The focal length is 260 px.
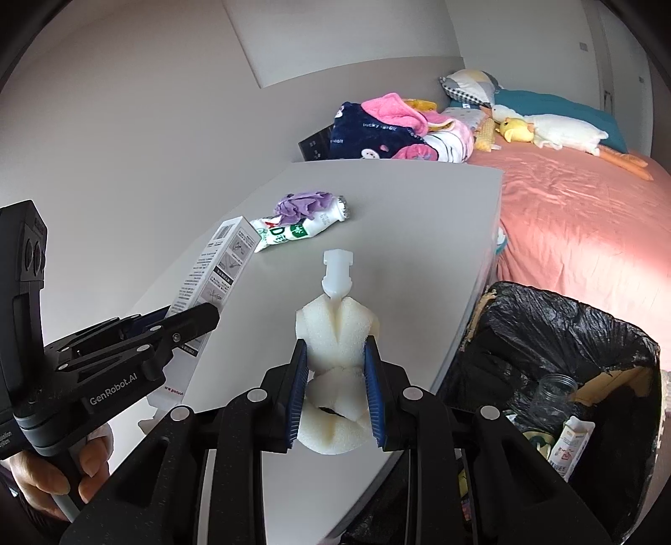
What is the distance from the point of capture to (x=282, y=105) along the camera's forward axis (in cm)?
53.0

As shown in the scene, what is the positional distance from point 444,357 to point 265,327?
173mm

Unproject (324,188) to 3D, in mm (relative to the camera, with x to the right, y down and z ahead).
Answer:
(-20, -166, 434)

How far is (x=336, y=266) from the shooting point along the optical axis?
153mm

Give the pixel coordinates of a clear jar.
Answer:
[554,394]

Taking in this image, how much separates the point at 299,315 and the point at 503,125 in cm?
155.6

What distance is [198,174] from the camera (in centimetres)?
44.0

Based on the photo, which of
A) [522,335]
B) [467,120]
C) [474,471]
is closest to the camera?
[474,471]

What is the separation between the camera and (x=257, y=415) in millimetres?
69

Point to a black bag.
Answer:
(558, 336)

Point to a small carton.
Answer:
(573, 445)

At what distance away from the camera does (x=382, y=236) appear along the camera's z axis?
0.970 ft

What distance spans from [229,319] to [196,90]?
0.469 m

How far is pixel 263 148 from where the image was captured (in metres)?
0.539

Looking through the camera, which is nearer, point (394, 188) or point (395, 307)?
point (395, 307)

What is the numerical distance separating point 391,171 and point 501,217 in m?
0.488

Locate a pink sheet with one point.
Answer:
[587, 218]

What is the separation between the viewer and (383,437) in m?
0.065

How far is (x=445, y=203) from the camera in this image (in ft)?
1.000

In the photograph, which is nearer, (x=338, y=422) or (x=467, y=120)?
(x=338, y=422)

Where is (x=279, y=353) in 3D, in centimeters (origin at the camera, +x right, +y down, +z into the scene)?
(-5.2, 6.5, 22.8)

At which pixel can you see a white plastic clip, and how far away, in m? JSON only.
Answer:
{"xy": [338, 273], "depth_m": 0.150}
